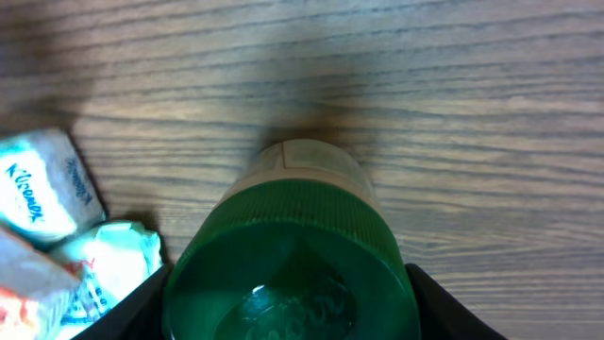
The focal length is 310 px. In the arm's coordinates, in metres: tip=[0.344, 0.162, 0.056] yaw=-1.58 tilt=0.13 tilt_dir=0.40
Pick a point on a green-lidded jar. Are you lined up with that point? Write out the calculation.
Green-lidded jar: at (290, 274)
Where the gripper would land: (298, 281)
Error right in the picture ≈ -0.001 m
Error up in the picture ≈ 0.016 m
Picture right, in the arm's axes = (cos(yaw), sin(yaw)) = (cos(-1.58), sin(-1.58)) = (-0.009, -1.000)
Picture up, in the arm's axes = (-sin(yaw), cos(yaw)) = (1.000, -0.009)
Move = error right × picture right + error up × picture up = -0.001 × (-0.009, -1.000) + 0.016 × (1.000, -0.009) = (0.016, 0.001) m
Goal = tip + move = (0.344, 0.162) + (0.016, 0.001) = (0.360, 0.163) m
Length of the move = √(0.016² + 0.001²) = 0.016 m
Lined up (within 0.02 m)? 0.016 < 0.02, so yes
